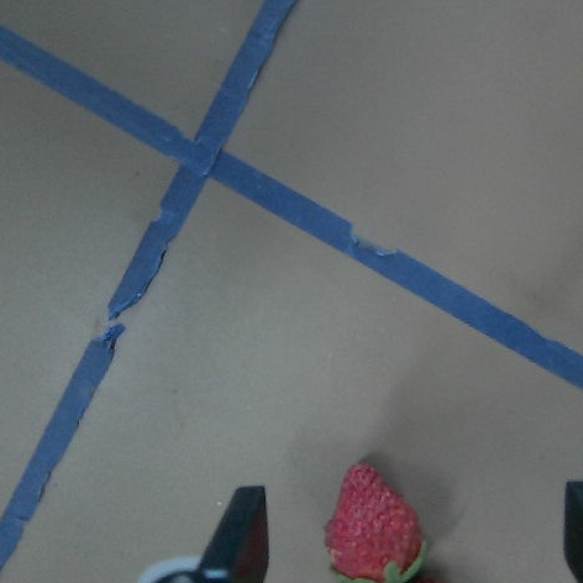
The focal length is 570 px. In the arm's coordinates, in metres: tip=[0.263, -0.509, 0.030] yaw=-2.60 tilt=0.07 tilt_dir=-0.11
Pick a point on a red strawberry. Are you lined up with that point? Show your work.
Red strawberry: at (374, 542)
Where the gripper would land: (413, 460)
Gap right in the picture ≈ -0.012 m
Gap up in the picture ≈ -0.016 m
Picture right, in the arm's axes = (cos(yaw), sin(yaw)) = (cos(-2.60), sin(-2.60)) = (-0.857, -0.516)
Picture up, in the arm's axes = (-sin(yaw), cos(yaw)) = (0.516, -0.857)
Move = gap right * picture right + gap up * picture up = -0.012 * (-0.857, -0.516) + (-0.016) * (0.516, -0.857) = (0.002, 0.020) m
Goal = tip + move = (0.263, -0.509) + (0.002, 0.020) = (0.265, -0.489) m
Distance to move = sqrt(0.002^2 + 0.020^2) = 0.02010 m
Lined up (within 0.02 m)? 0.02010 >= 0.02, so no
